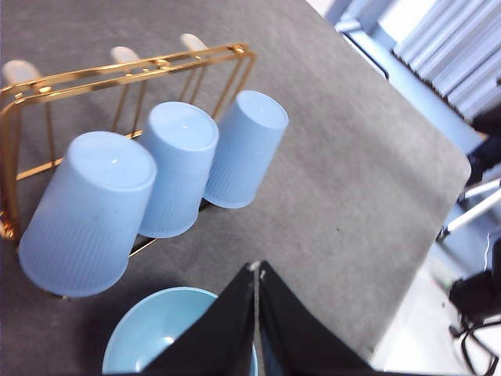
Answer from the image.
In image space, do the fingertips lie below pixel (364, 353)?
no
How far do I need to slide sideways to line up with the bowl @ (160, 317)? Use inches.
3 inches to the left
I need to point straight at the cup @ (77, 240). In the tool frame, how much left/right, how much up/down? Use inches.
5 inches to the left / 2 inches down
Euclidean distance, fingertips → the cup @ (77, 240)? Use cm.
about 17 centimeters
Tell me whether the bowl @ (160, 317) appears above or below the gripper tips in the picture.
below
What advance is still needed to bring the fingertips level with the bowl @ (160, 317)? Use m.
about 0.15 meters
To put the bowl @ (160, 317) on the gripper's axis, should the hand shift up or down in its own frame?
down
